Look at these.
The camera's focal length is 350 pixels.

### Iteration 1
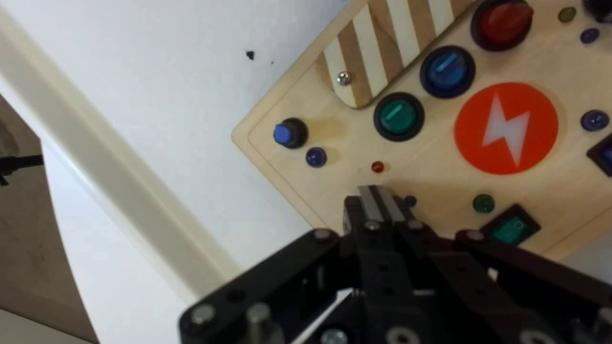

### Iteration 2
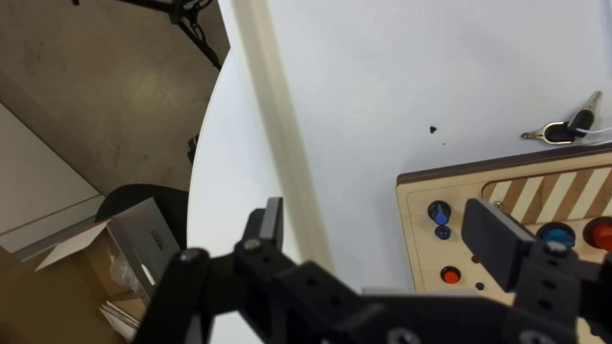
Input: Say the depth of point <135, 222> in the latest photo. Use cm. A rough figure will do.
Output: 60 cm or so.
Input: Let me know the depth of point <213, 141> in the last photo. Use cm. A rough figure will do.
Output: It's 33 cm away.
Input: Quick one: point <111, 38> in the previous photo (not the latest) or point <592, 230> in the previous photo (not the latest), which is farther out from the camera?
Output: Point <111, 38> in the previous photo (not the latest), it's more distant.
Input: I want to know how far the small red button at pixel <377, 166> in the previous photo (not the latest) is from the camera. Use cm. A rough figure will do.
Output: Its depth is about 17 cm.
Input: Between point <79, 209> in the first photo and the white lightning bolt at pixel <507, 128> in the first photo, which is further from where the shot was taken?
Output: Point <79, 209> in the first photo is more distant.
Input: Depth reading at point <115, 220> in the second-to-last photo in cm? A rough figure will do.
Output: Looks like 23 cm.
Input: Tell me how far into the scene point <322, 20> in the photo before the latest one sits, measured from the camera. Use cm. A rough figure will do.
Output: Around 19 cm.
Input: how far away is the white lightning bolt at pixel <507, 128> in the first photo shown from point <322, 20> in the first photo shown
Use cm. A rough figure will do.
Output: About 11 cm.
